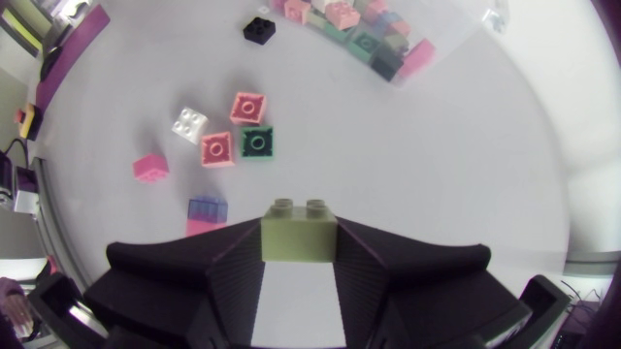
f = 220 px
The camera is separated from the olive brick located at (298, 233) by 8.7 cm.
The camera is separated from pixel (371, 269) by 5.0 cm.
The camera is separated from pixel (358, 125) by 24.2 cm.
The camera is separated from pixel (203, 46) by 26.1 cm.
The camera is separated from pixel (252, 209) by 22.1 cm.
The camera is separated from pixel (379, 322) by 4.2 cm.
